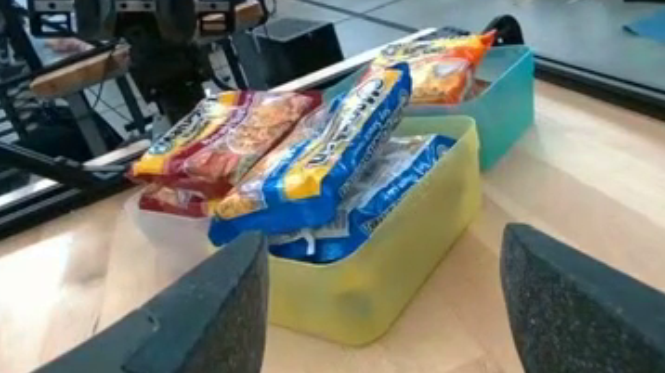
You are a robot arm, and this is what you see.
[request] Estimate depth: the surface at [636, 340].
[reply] about 6.7 centimeters
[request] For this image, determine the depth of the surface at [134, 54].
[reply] about 66.6 centimeters
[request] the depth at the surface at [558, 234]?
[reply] about 40.5 centimeters
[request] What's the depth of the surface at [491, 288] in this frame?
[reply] about 37.9 centimeters
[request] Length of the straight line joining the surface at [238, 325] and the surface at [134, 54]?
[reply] about 64.2 centimeters
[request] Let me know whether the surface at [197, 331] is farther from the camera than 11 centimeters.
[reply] no
